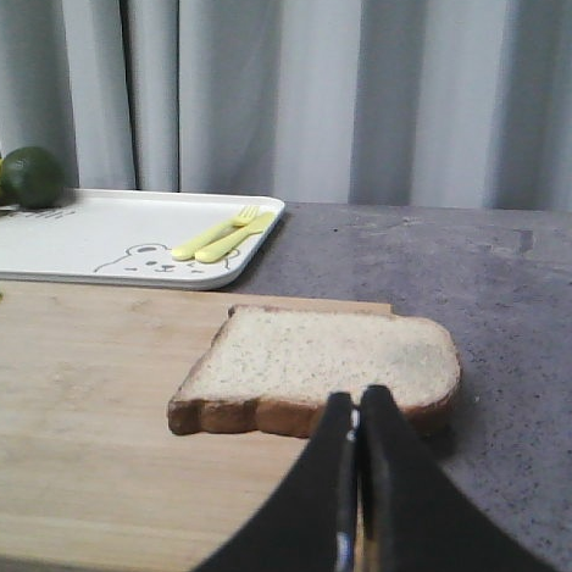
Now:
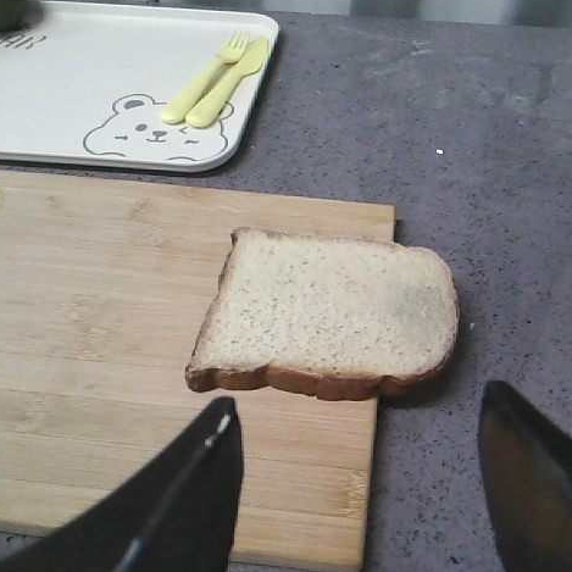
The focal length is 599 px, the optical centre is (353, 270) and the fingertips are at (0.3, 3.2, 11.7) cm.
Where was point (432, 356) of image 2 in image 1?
[435, 393]
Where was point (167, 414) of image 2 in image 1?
[142, 453]
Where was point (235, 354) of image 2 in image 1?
[224, 390]
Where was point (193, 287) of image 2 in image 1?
[184, 356]
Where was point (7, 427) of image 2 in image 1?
out of view
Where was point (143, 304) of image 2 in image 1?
[131, 369]
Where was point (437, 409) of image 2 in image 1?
[445, 466]
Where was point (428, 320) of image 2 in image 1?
[429, 367]
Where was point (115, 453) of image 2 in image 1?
[77, 485]
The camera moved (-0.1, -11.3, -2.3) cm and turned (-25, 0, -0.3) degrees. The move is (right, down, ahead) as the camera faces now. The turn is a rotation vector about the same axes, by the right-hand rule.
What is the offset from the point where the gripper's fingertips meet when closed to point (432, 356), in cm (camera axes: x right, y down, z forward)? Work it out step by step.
Same point in image 1: (435, 393)
Lens distortion: small
Corrected for the turn = (435, 393) rotated by (25, 0, 0.3) degrees = (436, 128)
Shift in y = 128 - 356 = -228 px
Pixels from centre = 128 - 270 = -142 px
Depth = (focal length · move down - pixels from centre · move ahead) / shift = (599 · (-11.3) - (-142) · (-2.3)) / (-228) = (-6768.7 - 326.6) / (-228) = -7095.3 / (-228) = 31.1 cm
Right of the camera = (x - centre x) · depth / focal length = (432 - 353) · 31.1 / 599 = 4.1 cm
Down from the camera = (y - centre y) · depth / focal length = (356 - 270) · 31.1 / 599 = 4.5 cm
From the fingertips = (right, down, depth) - fingertips = (4.1, 4.5, 31.1) - (0.3, 3.2, 11.7) = (3.8, 1.3, 19.4) cm
Between the fingers? no
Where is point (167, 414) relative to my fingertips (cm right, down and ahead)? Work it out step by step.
Same point in image 1: (142, 453)
Lens distortion: small
Corrected for the turn = (142, 453) rotated by (25, 0, 0.3) degrees = (149, 185)
Shift in y = 185 - 414 = -229 px
Pixels from centre = 185 - 270 = -85 px
Depth = (focal length · move down - pixels from centre · move ahead) / shift = (599 · (-11.3) - (-85) · (-2.3)) / (-229) = (-6768.7 - 195.5) / (-229) = -6964.2 / (-229) = 30.4 cm
Right of the camera = (x - centre x) · depth / focal length = (167 - 353) · 30.4 / 599 = -9.4 cm
Down from the camera = (y - centre y) · depth / focal length = (414 - 270) · 30.4 / 599 = 7.3 cm
From the fingertips = (right, down, depth) - fingertips = (-9.4, 7.3, 30.4) - (0.3, 3.2, 11.7) = (-9.7, 4.1, 18.7) cm
Between the fingers? no
